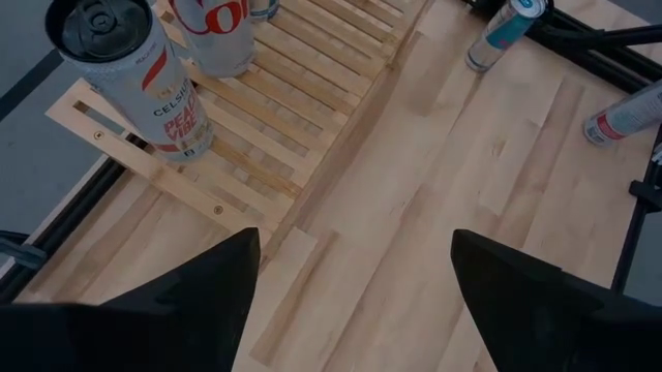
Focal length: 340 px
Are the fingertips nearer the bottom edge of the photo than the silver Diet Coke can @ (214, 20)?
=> yes
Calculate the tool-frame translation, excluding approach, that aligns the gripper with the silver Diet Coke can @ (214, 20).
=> 10.7 centimeters left, 9.3 centimeters up
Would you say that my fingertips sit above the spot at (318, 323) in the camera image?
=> yes
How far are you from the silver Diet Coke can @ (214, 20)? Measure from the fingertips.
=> roughly 24.9 centimeters
